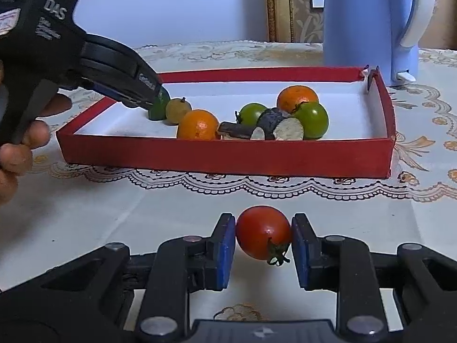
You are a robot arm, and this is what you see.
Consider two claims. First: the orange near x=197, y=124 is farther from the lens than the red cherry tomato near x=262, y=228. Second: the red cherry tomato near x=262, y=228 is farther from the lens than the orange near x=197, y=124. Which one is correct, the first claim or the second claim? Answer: the first claim
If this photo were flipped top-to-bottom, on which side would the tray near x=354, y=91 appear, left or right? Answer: right
